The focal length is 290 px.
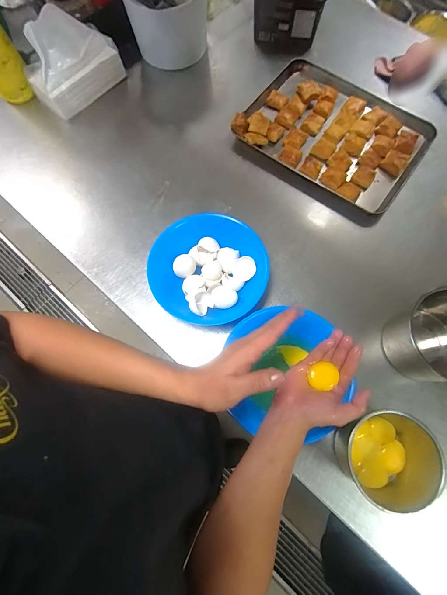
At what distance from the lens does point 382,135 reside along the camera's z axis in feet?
2.249

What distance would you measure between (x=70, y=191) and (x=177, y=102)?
352 mm

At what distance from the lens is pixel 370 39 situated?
2.594 ft

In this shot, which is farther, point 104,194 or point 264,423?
point 104,194

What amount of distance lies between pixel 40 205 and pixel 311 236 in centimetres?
61.9

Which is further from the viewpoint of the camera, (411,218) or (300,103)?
(300,103)

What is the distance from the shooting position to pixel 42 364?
316mm

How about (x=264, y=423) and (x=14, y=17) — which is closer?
(x=264, y=423)

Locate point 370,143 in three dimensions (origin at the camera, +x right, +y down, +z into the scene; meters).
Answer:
(0.347, -0.362, 0.682)

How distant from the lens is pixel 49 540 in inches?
6.39

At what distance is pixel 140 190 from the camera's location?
65.1cm

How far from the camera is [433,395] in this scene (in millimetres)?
517

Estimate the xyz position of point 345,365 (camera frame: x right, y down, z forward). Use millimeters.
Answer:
(172, 97, 398)

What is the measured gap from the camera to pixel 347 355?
15.54 inches

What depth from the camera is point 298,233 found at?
62.8 cm

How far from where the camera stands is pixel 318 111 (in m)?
0.703

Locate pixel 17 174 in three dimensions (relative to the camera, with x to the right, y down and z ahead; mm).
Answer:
(-482, -286, 685)

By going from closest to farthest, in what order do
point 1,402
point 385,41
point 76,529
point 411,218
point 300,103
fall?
point 76,529 → point 1,402 → point 411,218 → point 300,103 → point 385,41

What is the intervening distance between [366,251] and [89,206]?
62.0 cm

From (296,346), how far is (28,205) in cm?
67.3

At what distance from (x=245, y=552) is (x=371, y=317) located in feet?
1.483

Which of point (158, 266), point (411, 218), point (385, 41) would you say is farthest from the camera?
point (385, 41)

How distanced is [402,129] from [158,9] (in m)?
0.612
